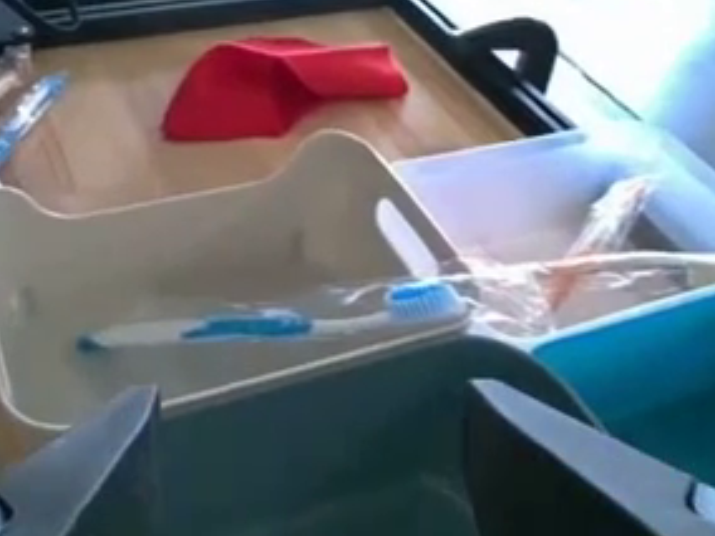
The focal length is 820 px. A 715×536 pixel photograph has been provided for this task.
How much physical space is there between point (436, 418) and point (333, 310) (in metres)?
0.061

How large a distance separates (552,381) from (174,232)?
0.191 meters

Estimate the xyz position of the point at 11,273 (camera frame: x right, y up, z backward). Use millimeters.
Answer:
(-160, -2, -359)

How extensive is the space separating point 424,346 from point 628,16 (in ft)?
8.844

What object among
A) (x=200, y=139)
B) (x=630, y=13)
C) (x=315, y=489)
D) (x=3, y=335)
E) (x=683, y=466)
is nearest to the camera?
(x=315, y=489)

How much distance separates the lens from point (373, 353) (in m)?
0.303

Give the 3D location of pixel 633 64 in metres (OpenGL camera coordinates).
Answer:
(0.796, 0.599, -2.513)

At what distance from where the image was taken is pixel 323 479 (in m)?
0.328

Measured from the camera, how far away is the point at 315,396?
29.8 centimetres

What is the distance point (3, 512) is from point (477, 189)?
0.400m

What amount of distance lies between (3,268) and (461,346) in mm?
203

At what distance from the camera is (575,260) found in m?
0.435

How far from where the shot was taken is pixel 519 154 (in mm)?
452

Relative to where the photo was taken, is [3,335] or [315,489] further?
[3,335]

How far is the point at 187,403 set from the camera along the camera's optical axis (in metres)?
0.272

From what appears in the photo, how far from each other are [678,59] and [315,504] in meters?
2.529

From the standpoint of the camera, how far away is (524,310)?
42.4cm

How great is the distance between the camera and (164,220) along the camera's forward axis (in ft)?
1.278

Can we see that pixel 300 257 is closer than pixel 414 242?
No

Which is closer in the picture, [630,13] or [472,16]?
[472,16]

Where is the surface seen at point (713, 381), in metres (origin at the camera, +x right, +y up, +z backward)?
(0.175, -0.056, -0.431)

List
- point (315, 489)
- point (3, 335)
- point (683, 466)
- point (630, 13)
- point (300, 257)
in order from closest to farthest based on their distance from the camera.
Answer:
point (315, 489), point (3, 335), point (683, 466), point (300, 257), point (630, 13)

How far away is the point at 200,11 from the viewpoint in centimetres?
61.5
